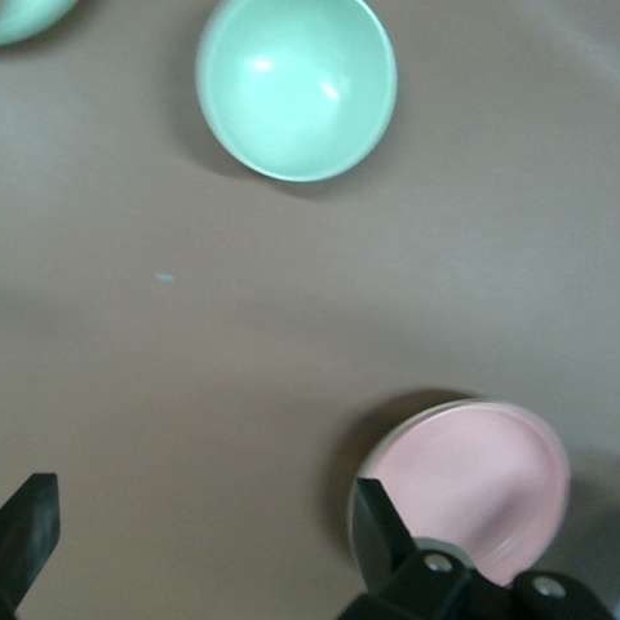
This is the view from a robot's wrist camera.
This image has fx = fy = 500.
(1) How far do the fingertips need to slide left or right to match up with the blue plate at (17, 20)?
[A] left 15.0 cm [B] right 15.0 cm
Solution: A
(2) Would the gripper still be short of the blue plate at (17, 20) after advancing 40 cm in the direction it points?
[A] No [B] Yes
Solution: A
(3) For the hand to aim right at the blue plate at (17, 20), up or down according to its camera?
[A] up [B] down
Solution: A
